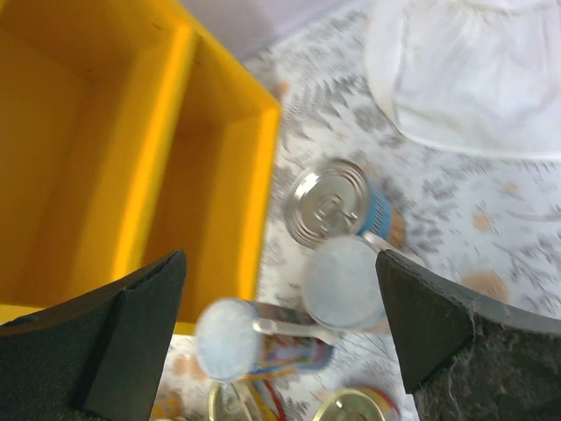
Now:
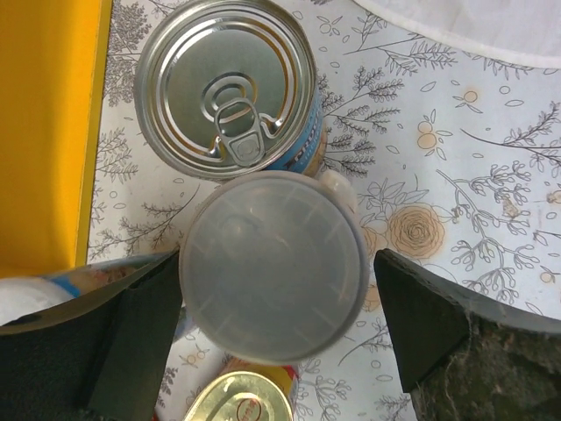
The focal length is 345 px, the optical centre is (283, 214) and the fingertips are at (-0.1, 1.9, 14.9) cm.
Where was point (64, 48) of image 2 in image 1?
[248, 196]
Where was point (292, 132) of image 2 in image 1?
[360, 220]
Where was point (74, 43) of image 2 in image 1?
[253, 192]
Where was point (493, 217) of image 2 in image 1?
[549, 274]
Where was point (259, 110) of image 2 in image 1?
[344, 211]
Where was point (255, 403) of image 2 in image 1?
[359, 416]
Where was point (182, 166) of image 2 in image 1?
[304, 243]
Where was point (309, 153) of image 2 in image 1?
[382, 235]
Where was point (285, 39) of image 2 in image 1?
[354, 175]
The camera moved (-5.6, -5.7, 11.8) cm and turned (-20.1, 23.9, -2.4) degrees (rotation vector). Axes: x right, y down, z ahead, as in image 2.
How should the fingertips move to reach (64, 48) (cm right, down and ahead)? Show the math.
Same point in image 1: (248, 196)
Lens distortion: small, but the point shifts too little to triangulate reliably
Estimated depth ≈ 27.8 cm
Right of the camera ≈ -18.0 cm
Down from the camera ≈ -13.6 cm
From the fingertips = (right, down, depth) − fingertips = (-18.0, -13.6, 27.8) − (-0.1, 1.9, 14.9) = (-17.9, -15.5, 12.9) cm
Between the fingers? no
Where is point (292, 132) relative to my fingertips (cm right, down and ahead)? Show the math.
Same point in image 1: (360, 220)
Lens distortion: small
With the camera's turn undone = (360, 220) rotated by (20.1, -23.9, 2.4) degrees = (215, 93)
Disparity in x = 215 − 292 = -77 px
Pixels from centre = 215 − 283 = -68 px
Depth = (focal length × move right − pixels from centre × move ahead) / disparity = (345 × (-5.6) − (-68) × 11.8) / (-77) = (-1932 − (-802.4)) / (-77) = -1129.6 / (-77) = 14.7 cm
Right of the camera = (x − centre x) × depth / focal length = (292 − 283) × 14.7 / 345 = 0.4 cm
Down from the camera = (y − centre y) × depth / focal length = (132 − 214) × 14.7 / 345 = -3.5 cm
From the fingertips = (right, down, depth) − fingertips = (0.4, -3.5, 14.7) − (-0.1, 1.9, 14.9) = (0.5, -5.4, -0.2) cm
Between the fingers? no
